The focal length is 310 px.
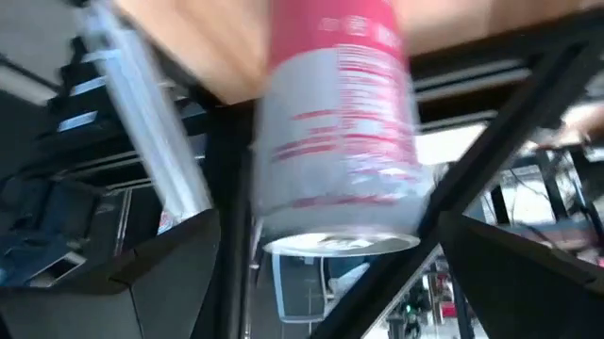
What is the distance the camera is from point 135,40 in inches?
6.90

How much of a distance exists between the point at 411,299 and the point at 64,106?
1275 millimetres

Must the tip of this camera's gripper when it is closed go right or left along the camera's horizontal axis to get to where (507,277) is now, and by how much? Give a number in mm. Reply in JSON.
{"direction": "right", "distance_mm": 40}

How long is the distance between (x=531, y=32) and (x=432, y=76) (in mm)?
55

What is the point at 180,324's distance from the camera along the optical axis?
7.9cm

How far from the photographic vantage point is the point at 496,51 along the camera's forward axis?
0.584 feet

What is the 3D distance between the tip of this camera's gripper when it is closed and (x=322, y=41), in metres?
0.067

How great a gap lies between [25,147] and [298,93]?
36.4cm

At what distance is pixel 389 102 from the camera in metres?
0.109

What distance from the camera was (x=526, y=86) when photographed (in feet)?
0.520

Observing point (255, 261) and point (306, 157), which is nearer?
point (306, 157)

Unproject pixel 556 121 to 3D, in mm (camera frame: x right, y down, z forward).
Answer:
(122, -24, 149)

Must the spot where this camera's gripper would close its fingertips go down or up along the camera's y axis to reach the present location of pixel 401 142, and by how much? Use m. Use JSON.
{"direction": "up", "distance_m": 0.028}

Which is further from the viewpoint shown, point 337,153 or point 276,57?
point 276,57

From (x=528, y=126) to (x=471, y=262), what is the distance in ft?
0.322

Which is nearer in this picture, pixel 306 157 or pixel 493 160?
pixel 306 157

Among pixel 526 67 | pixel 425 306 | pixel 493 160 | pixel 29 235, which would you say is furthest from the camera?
pixel 425 306

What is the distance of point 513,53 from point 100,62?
237 mm

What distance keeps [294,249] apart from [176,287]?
46 millimetres

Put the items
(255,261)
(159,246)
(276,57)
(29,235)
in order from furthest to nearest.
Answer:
(29,235)
(255,261)
(276,57)
(159,246)

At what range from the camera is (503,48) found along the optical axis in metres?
0.176

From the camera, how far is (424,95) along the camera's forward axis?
0.211 m

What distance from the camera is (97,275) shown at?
61mm

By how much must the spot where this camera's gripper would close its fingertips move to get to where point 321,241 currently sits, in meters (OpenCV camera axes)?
(-0.006, 0.006, -0.007)

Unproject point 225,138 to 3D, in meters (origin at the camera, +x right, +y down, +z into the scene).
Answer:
(-0.065, -0.024, 0.239)

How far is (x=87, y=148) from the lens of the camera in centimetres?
30.8

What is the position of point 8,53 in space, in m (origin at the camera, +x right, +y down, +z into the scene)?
(-1.297, -0.506, 1.315)
